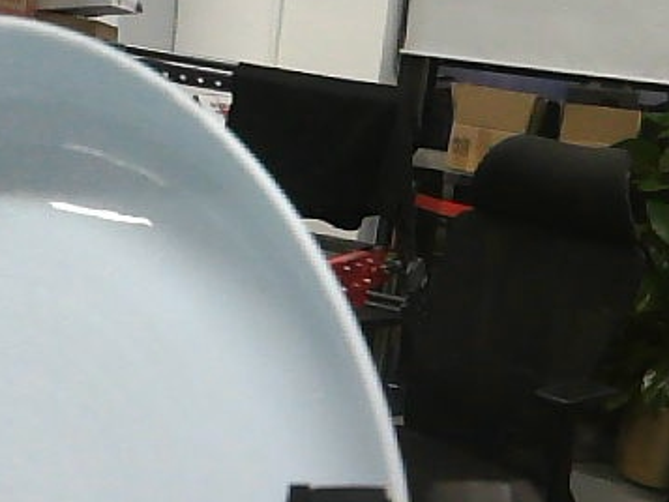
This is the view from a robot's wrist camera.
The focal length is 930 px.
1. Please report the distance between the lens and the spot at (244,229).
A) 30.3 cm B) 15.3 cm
B
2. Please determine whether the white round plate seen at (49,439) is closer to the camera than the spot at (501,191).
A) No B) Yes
B
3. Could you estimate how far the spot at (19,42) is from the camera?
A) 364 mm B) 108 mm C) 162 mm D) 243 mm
C
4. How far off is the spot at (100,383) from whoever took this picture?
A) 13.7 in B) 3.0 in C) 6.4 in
C
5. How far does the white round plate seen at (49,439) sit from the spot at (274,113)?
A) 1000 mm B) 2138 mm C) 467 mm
B
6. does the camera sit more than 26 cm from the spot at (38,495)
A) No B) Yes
A
